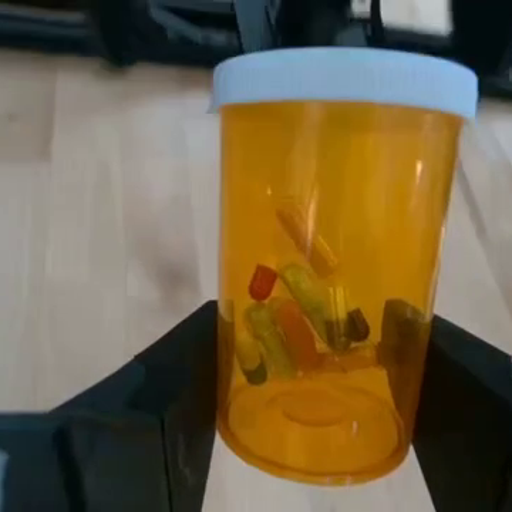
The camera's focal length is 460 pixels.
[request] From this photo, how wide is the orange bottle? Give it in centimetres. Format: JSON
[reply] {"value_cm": 3.7}
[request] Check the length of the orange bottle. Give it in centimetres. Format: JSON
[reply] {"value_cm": 6.7}
